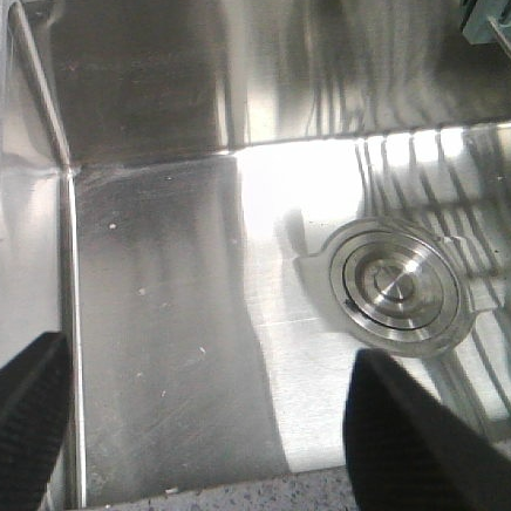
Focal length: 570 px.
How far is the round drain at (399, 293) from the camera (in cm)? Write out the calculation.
Real size ≈ 12.9 cm
Endpoints: (366, 220), (427, 354)
Apparent size = √((427 - 366)² + (354 - 220)²) = 147 px
Depth = focal length · real size / apparent size = 570 · 12.9 / 147 = 50.0 cm
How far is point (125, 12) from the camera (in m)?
0.424
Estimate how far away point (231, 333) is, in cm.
46.9
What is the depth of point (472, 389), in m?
0.457
